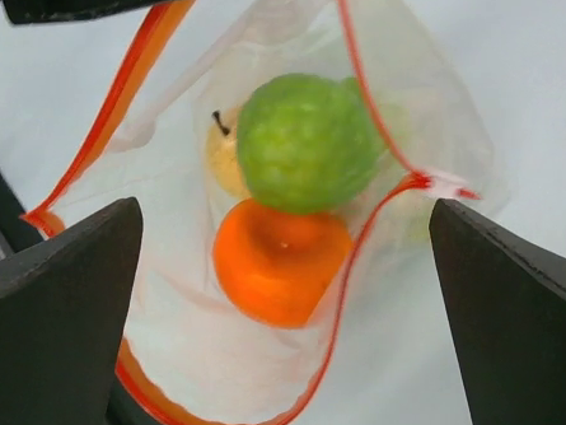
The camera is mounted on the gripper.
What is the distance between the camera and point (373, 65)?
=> 439 mm.
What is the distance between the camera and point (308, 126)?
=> 246 mm.
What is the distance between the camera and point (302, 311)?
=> 271 mm.
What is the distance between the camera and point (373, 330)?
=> 360 mm.
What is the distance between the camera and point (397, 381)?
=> 346 mm.
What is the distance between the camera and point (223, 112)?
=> 444 mm.
